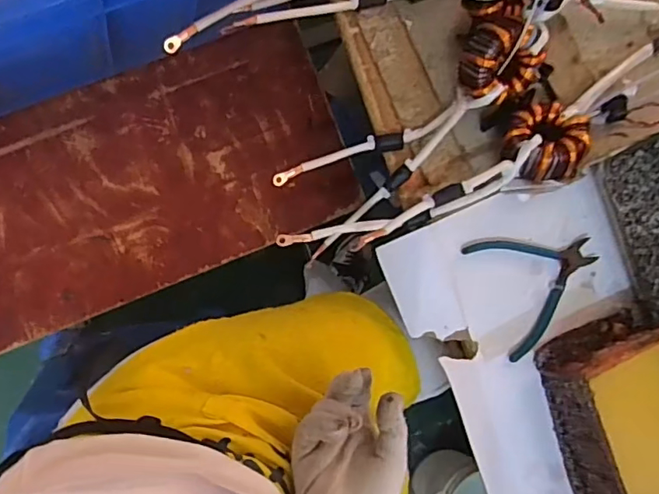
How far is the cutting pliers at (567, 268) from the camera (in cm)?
57.1
